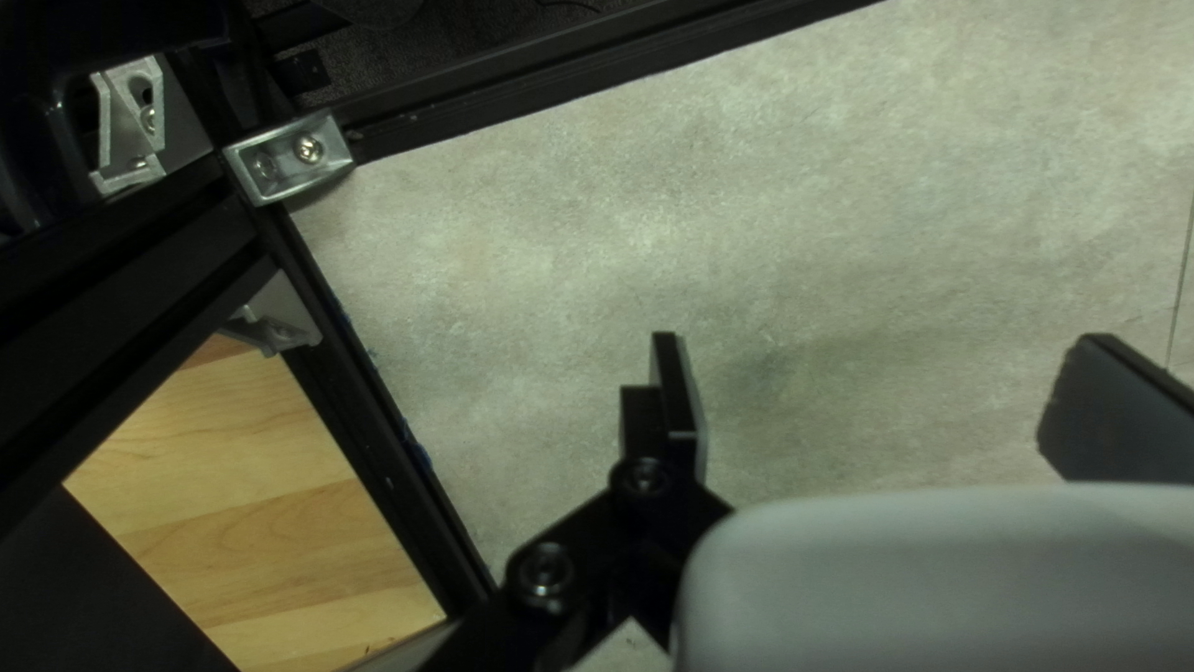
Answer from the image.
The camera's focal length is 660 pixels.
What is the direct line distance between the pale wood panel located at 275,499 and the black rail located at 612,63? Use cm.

23.6 centimeters

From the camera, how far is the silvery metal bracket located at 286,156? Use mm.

213 millimeters

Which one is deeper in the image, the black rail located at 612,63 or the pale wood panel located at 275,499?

The pale wood panel

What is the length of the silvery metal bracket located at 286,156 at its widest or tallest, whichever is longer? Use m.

0.035 meters

